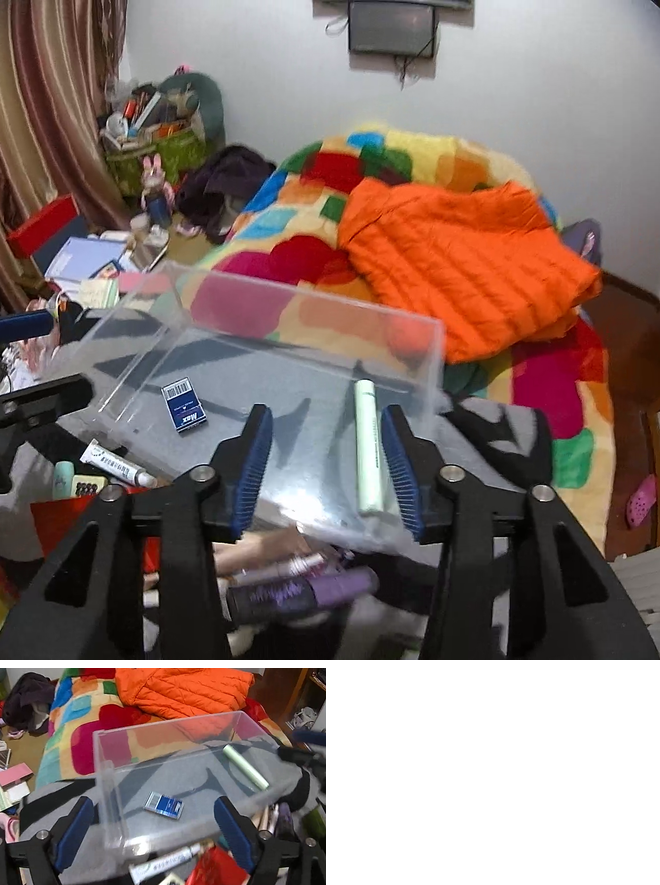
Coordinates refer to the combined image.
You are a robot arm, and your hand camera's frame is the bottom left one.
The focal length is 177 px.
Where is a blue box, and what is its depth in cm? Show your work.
Position in the image: (163, 805)
Edges: (146, 800), (181, 811)
Span in pixels = √((181 - 146)² + (811 - 800)²) = 37 px
Actual span ≈ 5.0 cm
Depth = focal length × actual span / span in pixels = 177 × 5.0 / 37 = 23.9 cm
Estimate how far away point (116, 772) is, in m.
0.282
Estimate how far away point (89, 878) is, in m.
0.158
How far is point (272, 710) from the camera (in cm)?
173.9
